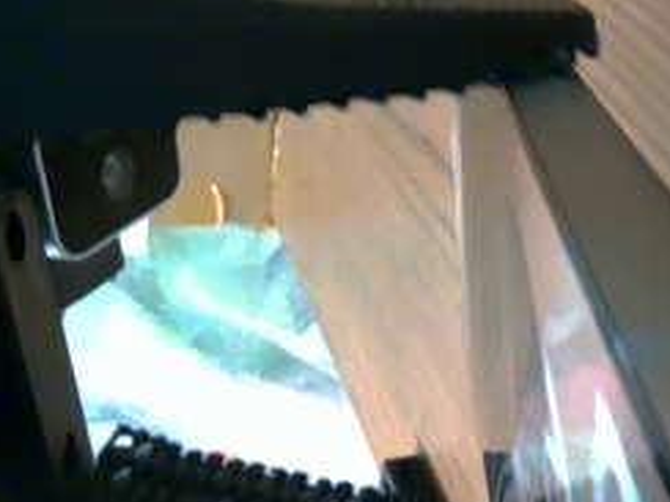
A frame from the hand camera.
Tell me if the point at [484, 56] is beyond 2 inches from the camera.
yes
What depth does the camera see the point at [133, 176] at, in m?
roughly 0.163 meters
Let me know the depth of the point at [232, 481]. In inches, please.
roughly 5.8 inches
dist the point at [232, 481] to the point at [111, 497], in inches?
roughly 0.8 inches
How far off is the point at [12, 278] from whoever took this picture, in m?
roughly 0.118 meters
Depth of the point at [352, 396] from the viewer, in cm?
roughly 57.5 centimeters
